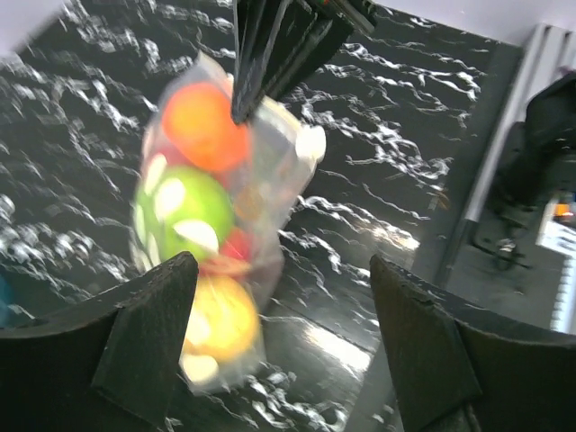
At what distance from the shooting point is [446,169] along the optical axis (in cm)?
45.7

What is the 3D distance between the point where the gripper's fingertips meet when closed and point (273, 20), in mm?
135

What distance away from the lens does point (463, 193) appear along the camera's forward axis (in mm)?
453

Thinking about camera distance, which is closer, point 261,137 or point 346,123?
point 261,137

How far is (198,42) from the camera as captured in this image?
0.567m

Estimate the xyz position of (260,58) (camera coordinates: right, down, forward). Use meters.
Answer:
(-0.017, -0.093, 0.201)

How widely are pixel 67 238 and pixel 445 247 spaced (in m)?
0.469

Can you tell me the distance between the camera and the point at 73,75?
55.0cm

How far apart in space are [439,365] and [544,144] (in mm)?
329

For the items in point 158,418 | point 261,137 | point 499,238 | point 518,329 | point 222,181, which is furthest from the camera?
point 499,238

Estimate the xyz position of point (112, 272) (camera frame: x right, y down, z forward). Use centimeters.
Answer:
(-21.1, 6.3, 41.7)

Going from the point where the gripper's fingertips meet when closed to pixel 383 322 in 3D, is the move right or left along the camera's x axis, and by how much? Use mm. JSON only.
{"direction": "right", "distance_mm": 37}

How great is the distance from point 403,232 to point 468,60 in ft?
1.018

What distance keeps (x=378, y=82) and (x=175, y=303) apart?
492mm

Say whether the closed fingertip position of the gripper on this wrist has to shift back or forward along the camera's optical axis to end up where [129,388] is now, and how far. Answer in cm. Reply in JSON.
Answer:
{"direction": "back", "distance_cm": 6.4}

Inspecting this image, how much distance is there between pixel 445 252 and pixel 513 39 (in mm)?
383

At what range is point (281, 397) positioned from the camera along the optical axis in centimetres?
35.7

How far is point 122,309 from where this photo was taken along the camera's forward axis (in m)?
0.085

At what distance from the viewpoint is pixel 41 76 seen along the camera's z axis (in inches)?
21.71

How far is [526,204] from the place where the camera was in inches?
16.08

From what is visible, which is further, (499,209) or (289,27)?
(499,209)

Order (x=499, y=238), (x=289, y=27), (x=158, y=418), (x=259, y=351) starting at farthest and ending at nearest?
(x=499, y=238) > (x=259, y=351) > (x=289, y=27) > (x=158, y=418)

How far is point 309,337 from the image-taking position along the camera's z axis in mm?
380

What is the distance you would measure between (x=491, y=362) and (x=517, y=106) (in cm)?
54.8

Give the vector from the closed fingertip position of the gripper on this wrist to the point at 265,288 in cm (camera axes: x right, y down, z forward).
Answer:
(-2.6, 6.0, 25.3)

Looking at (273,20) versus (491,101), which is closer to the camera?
(273,20)

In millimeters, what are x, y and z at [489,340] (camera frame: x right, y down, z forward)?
(38, 23, 67)
